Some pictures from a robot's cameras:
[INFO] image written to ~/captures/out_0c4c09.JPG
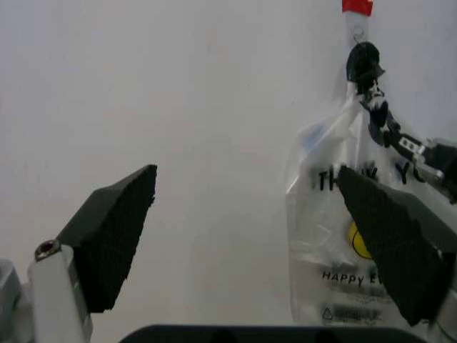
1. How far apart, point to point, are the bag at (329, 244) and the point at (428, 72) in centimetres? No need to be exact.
32
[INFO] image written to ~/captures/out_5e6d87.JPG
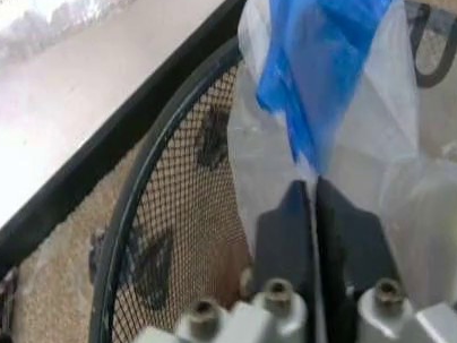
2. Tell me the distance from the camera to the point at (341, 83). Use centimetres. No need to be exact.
14
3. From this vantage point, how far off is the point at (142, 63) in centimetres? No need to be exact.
43
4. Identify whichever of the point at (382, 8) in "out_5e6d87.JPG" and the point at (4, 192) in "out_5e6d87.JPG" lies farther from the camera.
point at (4, 192) in "out_5e6d87.JPG"
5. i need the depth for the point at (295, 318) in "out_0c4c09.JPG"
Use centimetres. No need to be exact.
47
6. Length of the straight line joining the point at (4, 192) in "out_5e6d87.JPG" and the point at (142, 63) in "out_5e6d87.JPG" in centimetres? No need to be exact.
17
